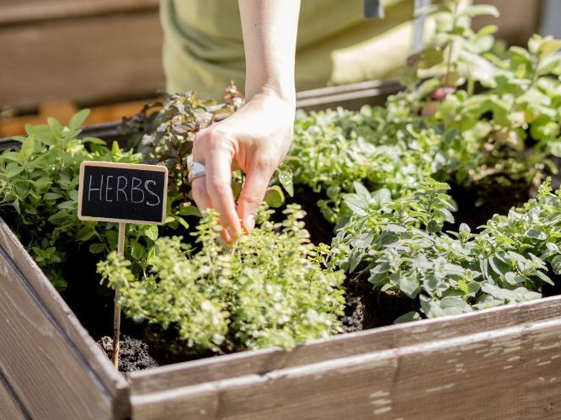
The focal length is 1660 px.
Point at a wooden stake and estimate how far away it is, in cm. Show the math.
Location: (118, 298)
Edge pixels: (115, 365), (120, 222)
Apparent size = sqrt((120 - 115)^2 + (365 - 222)^2) = 143 px
Physical size: about 14.4 cm
Depth = focal length * physical size / apparent size = 1660 * 14.4 / 143 = 167.2 cm
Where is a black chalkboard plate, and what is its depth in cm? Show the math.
Location: (122, 192)
Edge pixels: (78, 188), (165, 196)
Apparent size = sqrt((165 - 78)^2 + (196 - 188)^2) = 87 px
Physical size: about 8.8 cm
Depth = focal length * physical size / apparent size = 1660 * 8.8 / 87 = 167.9 cm
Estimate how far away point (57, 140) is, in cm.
190.1
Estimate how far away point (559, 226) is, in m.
1.834
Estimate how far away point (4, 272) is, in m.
1.721
